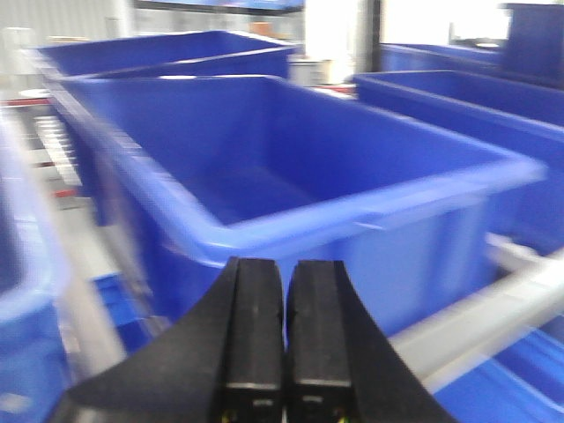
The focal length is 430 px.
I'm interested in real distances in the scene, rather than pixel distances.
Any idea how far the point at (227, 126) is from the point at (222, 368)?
Looks like 67.0 centimetres.

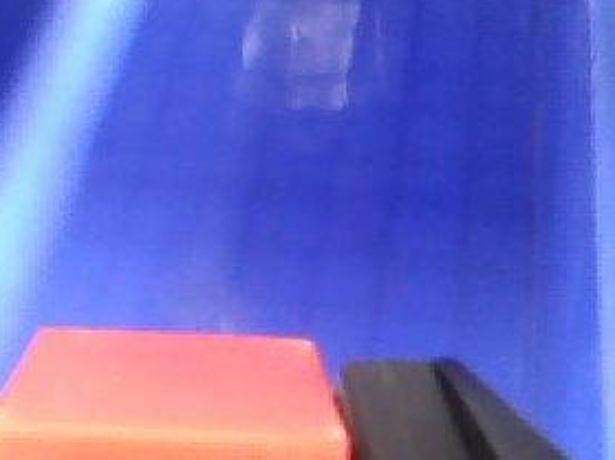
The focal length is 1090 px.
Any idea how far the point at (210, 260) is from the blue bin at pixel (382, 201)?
Looks like 8.6 centimetres.

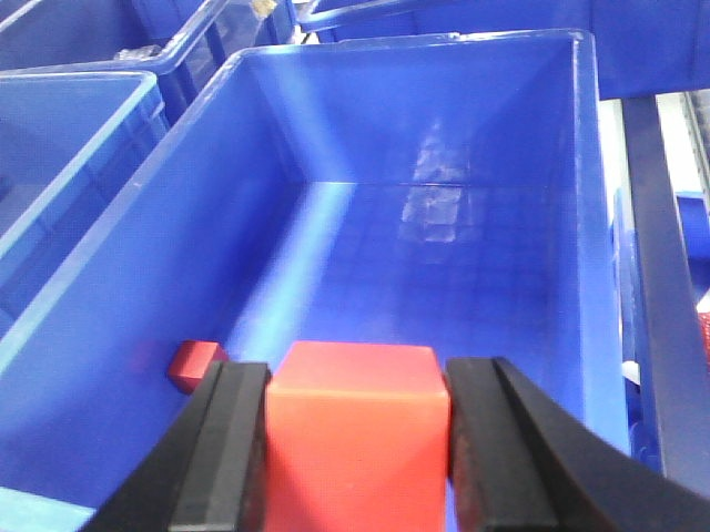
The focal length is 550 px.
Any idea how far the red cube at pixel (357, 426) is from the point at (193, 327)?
Looks like 42.2 centimetres.

